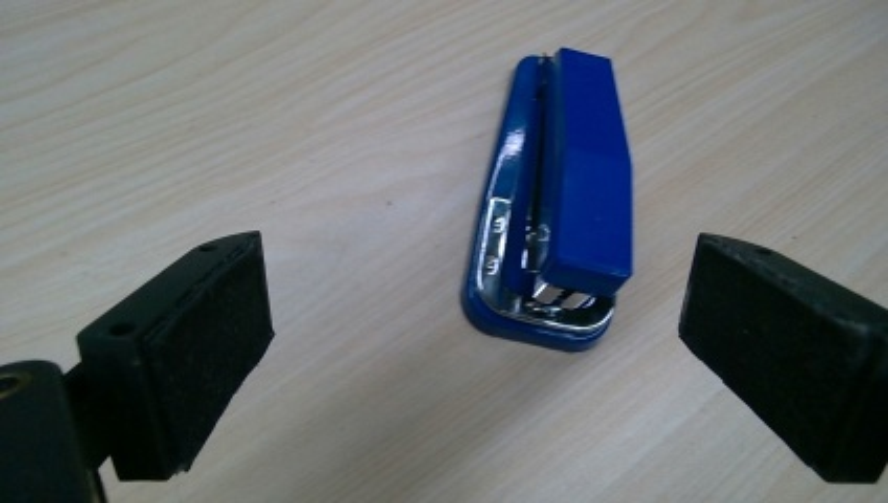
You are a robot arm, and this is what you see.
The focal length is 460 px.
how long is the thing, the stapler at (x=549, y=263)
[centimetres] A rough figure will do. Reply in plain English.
It comes to about 12 cm.
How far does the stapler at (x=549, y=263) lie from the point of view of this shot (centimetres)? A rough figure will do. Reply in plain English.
Close to 13 cm.
